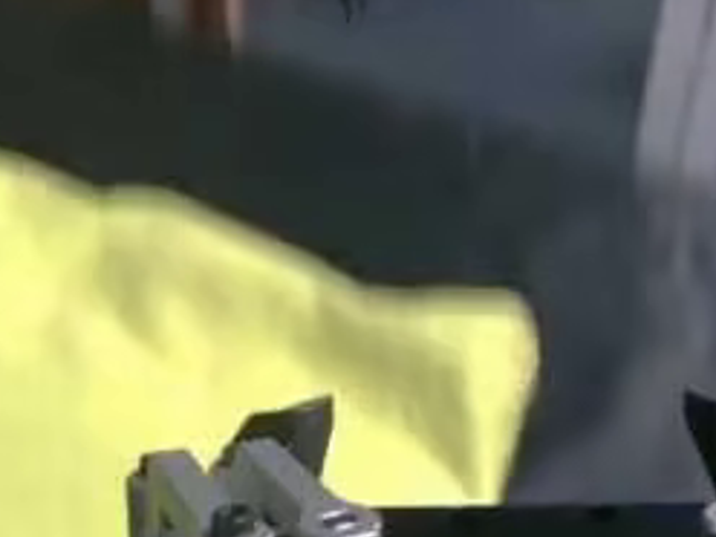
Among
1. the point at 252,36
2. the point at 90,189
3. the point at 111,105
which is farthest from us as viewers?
the point at 252,36

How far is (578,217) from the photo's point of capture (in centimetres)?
48.5

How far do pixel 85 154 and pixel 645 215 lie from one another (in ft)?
0.955

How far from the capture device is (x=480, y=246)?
451 mm

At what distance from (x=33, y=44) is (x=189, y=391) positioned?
14.87 inches

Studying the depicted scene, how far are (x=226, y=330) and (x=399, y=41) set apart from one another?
290.8 cm

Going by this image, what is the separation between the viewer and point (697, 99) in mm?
1121

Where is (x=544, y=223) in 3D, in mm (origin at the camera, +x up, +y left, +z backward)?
(23, -95, -476)

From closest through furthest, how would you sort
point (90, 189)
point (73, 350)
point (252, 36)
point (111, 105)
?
point (73, 350), point (90, 189), point (111, 105), point (252, 36)

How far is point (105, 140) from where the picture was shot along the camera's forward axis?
0.511m

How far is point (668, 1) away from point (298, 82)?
2.161ft

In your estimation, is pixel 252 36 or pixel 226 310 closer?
pixel 226 310

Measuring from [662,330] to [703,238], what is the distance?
0.097 metres

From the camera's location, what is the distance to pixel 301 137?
1.761 feet

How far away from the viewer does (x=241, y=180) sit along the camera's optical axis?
487 millimetres

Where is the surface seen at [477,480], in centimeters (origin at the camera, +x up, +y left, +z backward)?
(-6.4, -3.7, -29.2)

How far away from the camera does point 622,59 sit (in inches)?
127.68

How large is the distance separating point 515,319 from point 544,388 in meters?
0.050

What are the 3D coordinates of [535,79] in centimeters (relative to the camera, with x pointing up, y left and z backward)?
(60.6, -57.1, -297.1)

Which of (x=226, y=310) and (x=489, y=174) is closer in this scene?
(x=226, y=310)

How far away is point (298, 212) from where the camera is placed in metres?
0.464

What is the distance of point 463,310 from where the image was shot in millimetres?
332
